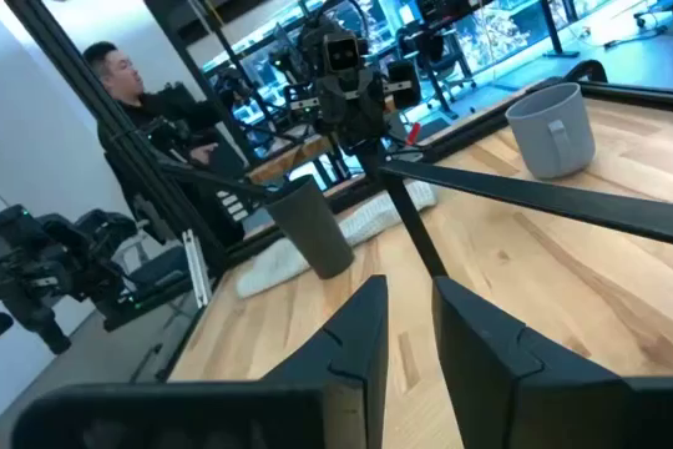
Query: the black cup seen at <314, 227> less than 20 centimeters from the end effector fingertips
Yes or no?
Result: No
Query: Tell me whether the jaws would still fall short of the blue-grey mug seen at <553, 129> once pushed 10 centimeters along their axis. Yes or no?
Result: Yes
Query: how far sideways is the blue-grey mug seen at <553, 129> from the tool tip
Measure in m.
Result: Centering the tool tip on the blue-grey mug seen at <553, 129> calls for a sideways translation of 0.179 meters right.
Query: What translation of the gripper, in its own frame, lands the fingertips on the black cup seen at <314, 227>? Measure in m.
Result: Using the gripper's own axes, the move from the fingertips to the black cup seen at <314, 227> is 0.096 meters left, 0.133 meters down and 0.389 meters forward.
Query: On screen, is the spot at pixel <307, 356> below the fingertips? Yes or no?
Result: Yes.
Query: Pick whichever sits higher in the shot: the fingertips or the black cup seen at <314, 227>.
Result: In the shot, the black cup seen at <314, 227> appears higher than the fingertips.
